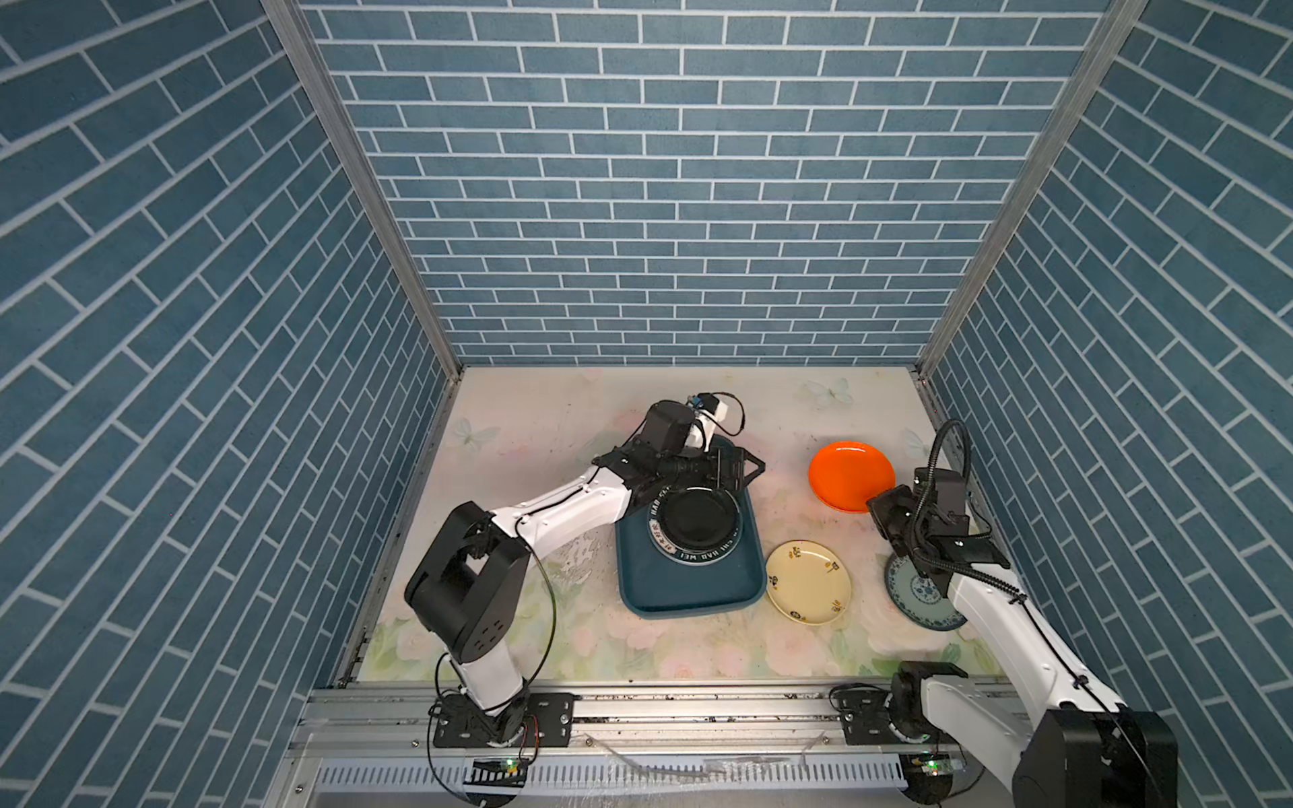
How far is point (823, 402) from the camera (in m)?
1.188
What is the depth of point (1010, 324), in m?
0.980
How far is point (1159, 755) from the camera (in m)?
0.394
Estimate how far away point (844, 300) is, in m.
1.129
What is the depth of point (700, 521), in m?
0.922
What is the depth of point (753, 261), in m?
1.060
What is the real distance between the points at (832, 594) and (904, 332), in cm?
67.5
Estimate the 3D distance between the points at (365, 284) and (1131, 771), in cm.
122.3
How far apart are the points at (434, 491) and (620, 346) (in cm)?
53.6
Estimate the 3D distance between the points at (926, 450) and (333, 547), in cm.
117.4
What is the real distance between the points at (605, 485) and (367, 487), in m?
0.588
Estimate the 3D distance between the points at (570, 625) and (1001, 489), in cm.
88.5
